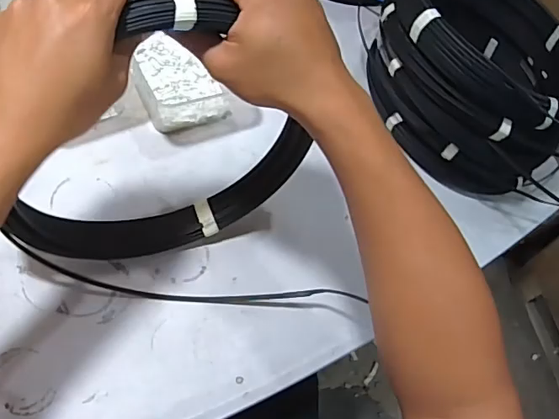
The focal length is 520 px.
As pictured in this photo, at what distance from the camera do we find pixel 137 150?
0.552 meters

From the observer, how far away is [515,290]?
1498mm

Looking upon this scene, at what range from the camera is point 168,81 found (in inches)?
22.85

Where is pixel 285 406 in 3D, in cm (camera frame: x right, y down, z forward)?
(1.9, 26.9, 68.7)

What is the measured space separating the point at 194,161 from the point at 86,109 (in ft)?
0.984

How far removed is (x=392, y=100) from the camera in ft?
2.091

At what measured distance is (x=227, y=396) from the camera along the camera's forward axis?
455mm

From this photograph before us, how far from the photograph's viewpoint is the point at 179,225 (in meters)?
0.517

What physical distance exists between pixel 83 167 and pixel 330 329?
310mm

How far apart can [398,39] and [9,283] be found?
50.4 centimetres

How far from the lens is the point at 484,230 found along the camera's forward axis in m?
0.630

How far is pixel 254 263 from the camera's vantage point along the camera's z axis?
53.1 cm

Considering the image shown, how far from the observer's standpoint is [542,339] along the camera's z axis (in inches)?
58.19

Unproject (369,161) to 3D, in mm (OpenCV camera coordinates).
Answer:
(59, -31, 334)

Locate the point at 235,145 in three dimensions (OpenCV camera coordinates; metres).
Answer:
(-0.049, -0.073, 0.591)
